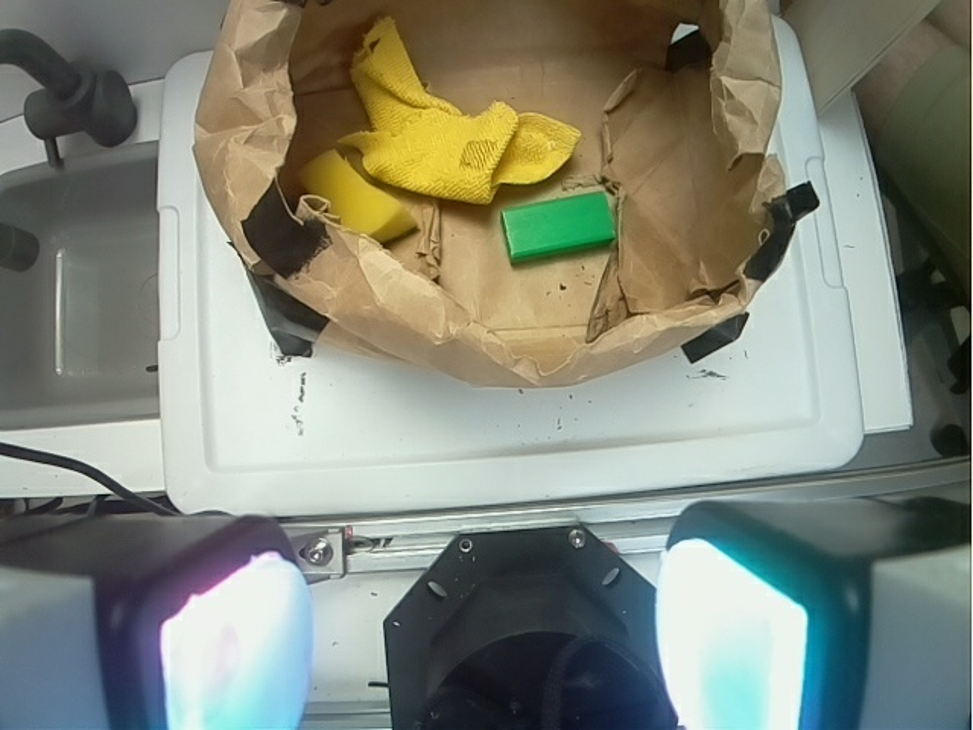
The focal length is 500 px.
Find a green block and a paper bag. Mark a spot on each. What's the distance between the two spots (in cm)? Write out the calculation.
Green block: pixel (558, 227), depth ≈ 28.8 cm
Paper bag: pixel (674, 117), depth ≈ 30.0 cm
Offset in the image plane ≈ 10.5 cm
Depth offset = 30.0 - 28.8 = 1.2 cm
Total distance = √(offset in the image plane² + depth offset²) = √(10.5² + 1.2²) = 10.6 cm
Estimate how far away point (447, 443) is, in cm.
29.0
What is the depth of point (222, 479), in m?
0.29
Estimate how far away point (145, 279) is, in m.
0.32
